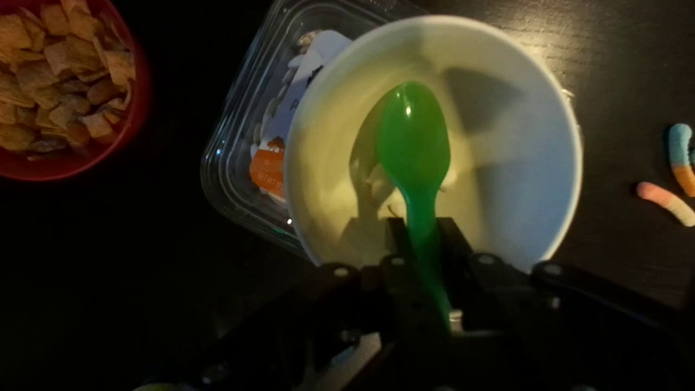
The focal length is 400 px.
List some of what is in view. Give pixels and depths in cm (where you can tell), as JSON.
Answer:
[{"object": "clear plastic box", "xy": [233, 178]}, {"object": "orange bowl", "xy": [73, 94], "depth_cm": 23.6}, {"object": "white bowl", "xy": [522, 178], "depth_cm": 17.4}, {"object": "green plastic spoon", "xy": [416, 130], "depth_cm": 15.7}]

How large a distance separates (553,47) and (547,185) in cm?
16.0

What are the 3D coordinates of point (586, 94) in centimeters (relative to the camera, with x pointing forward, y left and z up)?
(28.0, -16.6, 7.3)

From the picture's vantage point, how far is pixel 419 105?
6.30 inches

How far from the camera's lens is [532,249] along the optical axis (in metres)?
0.16

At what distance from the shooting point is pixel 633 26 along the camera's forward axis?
275 millimetres

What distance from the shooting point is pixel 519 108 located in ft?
0.54

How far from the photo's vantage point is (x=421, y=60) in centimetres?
16.6

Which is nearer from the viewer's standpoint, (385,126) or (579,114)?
(385,126)

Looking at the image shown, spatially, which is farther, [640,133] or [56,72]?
[640,133]

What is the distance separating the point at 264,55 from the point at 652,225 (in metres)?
0.30

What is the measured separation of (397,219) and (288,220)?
0.08 m

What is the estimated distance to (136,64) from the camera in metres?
0.22

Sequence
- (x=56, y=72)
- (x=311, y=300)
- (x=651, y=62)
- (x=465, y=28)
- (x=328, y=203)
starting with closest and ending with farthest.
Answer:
(x=311, y=300), (x=465, y=28), (x=328, y=203), (x=56, y=72), (x=651, y=62)

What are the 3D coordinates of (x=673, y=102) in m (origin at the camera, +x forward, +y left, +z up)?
(0.283, -0.230, 0.068)

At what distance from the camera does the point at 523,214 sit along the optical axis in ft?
0.56

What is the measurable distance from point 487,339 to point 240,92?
17.2cm

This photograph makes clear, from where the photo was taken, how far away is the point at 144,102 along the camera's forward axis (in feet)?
0.80
